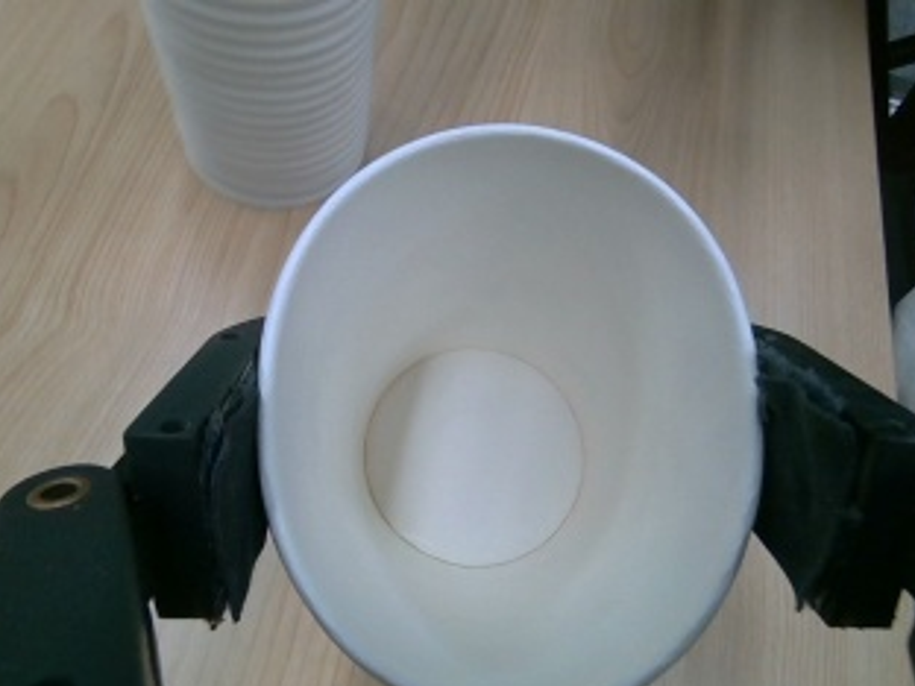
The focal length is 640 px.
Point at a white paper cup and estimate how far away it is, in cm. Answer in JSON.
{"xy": [511, 432], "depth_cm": 13.8}
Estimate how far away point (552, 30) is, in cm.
30.6
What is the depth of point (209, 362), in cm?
8.3
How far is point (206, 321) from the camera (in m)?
0.22
